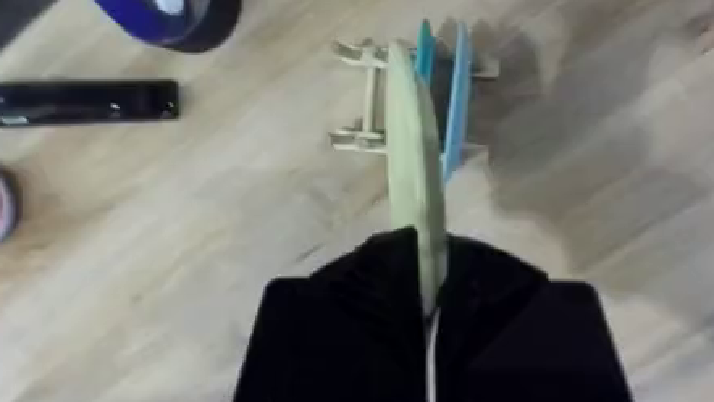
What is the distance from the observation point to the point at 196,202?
54.8 cm

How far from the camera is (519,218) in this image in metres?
0.464

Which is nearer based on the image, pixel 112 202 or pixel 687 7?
pixel 687 7

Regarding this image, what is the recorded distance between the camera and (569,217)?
1.484 ft

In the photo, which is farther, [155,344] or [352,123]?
[155,344]

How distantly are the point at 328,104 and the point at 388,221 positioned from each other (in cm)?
11.1

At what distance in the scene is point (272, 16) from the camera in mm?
508

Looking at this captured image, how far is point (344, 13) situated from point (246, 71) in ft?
0.326

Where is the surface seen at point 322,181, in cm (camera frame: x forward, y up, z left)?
(51.0, 1.7, 2.9)

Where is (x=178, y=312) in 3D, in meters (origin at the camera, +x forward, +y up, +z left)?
(0.565, -0.103, 0.162)

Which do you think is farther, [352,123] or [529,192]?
[352,123]

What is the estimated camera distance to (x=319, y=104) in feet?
1.654

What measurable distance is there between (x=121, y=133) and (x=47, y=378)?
258 millimetres

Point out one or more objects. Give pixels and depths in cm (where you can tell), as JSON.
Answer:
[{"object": "cream-yellow plate", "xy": [415, 162]}, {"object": "dish rack", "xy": [369, 96], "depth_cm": 48.3}, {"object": "light blue plate", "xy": [456, 97], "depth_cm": 35.2}]

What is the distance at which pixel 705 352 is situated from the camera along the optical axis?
0.431 meters

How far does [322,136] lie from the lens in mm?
507

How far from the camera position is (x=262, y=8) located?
0.510 meters

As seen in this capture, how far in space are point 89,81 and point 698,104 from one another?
0.507m
